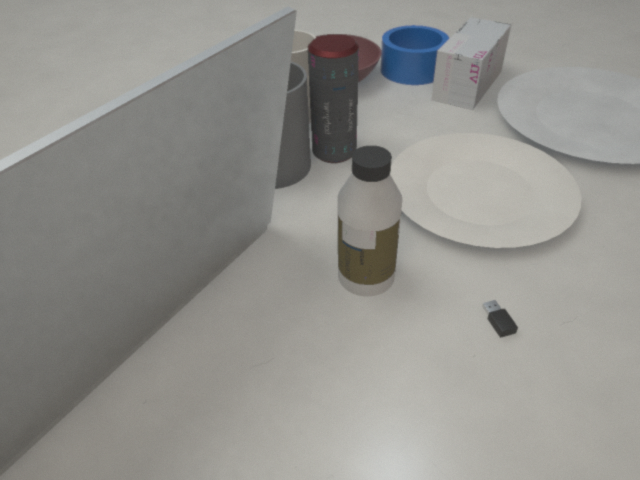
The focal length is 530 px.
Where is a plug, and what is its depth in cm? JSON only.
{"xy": [500, 319], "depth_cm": 43.5}
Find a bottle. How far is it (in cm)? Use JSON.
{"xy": [368, 223], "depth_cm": 41.0}
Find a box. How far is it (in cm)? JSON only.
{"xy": [470, 62], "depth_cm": 65.9}
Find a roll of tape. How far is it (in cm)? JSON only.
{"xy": [411, 60], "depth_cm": 72.8}
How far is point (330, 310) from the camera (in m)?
0.458
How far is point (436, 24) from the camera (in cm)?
91.0
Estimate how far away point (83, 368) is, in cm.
37.7
